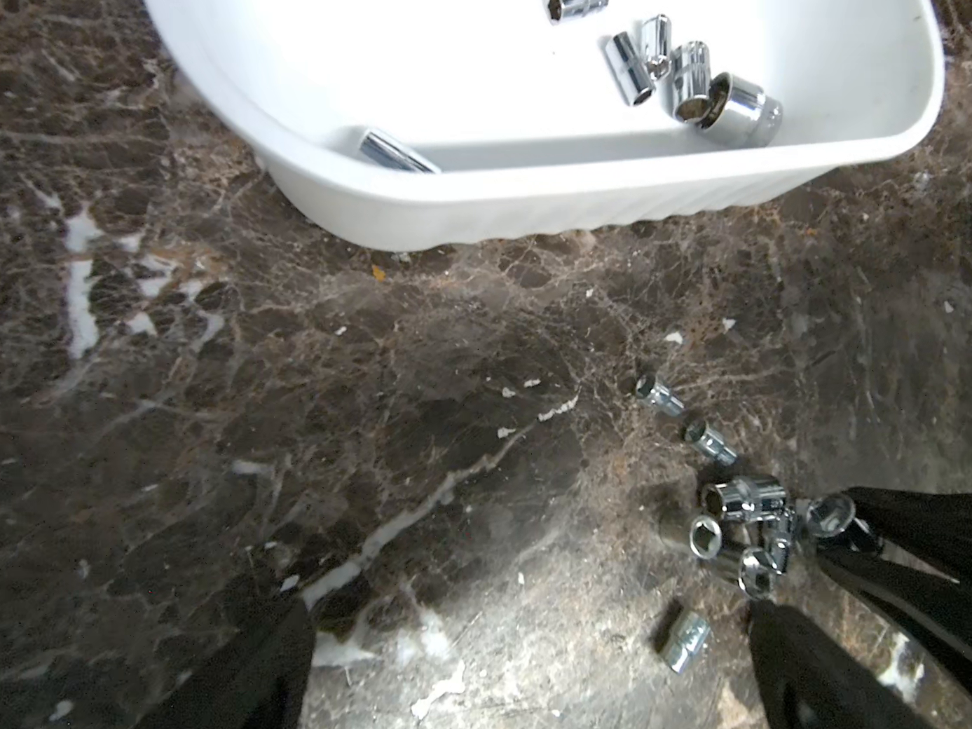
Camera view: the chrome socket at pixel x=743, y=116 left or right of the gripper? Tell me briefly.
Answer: Going by the photo, right.
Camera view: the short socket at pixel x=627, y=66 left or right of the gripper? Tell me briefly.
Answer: Going by the photo, right.
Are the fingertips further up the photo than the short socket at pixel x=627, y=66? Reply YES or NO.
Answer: NO.
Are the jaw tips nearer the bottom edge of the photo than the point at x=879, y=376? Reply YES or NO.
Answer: YES.
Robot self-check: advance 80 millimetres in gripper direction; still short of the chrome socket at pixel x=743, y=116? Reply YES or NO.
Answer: YES
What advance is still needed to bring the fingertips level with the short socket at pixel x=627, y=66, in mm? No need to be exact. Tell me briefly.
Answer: I'd say 161 millimetres.
